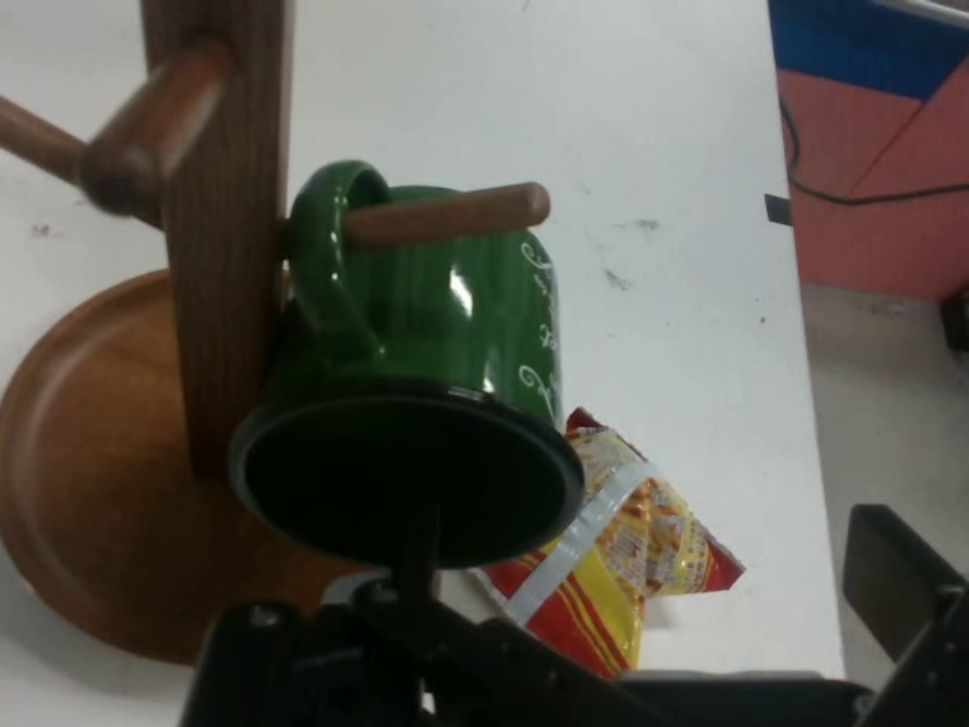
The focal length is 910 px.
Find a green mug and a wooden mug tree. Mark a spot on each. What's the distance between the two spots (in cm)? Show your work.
Green mug: pixel (412, 390), depth: about 20.6 cm
Wooden mug tree: pixel (126, 529), depth: about 30.0 cm
Difference in the image plane: about 11.1 cm
Depth difference = 30.0 - 20.6 = 9.4 cm
Distance = sqrt(difference in the image plane^2 + depth difference^2) = sqrt(11.1^2 + 9.4^2) = 14.5 cm
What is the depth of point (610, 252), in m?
0.429
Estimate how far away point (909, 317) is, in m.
1.274
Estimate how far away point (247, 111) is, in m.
0.166
